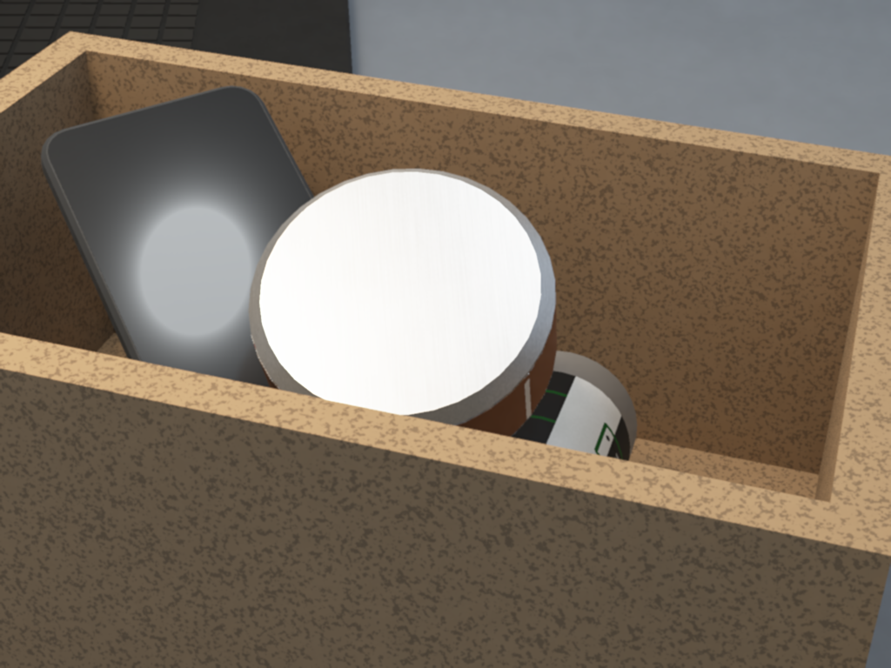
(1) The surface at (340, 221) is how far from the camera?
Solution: approximately 0.431 m
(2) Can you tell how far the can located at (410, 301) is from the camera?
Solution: approximately 0.417 m
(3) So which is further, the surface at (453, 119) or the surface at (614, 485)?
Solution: the surface at (453, 119)
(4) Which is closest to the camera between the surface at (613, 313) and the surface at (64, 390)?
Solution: the surface at (64, 390)
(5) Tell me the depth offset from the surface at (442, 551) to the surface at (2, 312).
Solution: approximately 0.159 m
